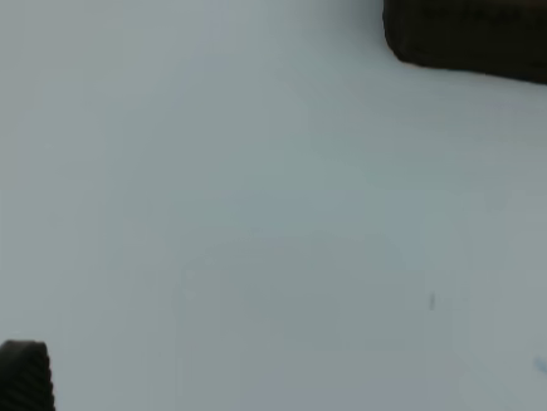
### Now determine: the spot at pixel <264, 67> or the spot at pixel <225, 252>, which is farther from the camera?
the spot at pixel <264, 67>

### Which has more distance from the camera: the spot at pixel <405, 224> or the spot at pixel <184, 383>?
the spot at pixel <405, 224>

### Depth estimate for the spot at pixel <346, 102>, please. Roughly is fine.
0.53 m

